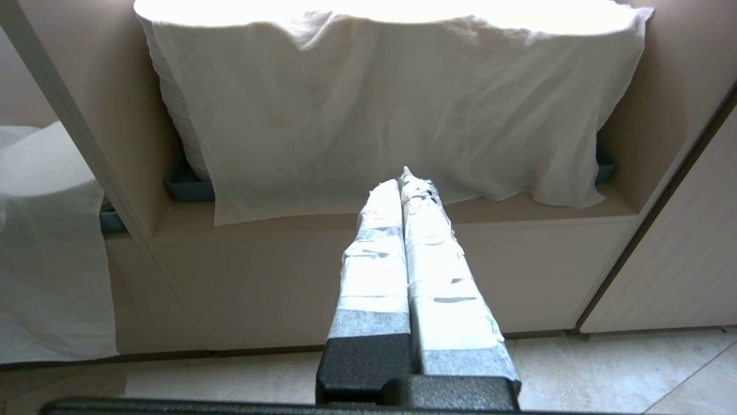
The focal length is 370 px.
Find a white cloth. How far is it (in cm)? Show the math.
Pixel: (57, 317)
Edge pixels: (48, 126), (58, 360)
Apparent span = √((58 - 48)² + (360 - 126)²) = 234 px
Actual span ≈ 42.5 cm
Depth = focal length · actual span / apparent span = 370 · 42.5 / 234 = 67.2 cm
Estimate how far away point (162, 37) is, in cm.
47.2
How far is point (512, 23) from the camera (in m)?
0.50
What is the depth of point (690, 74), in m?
0.49
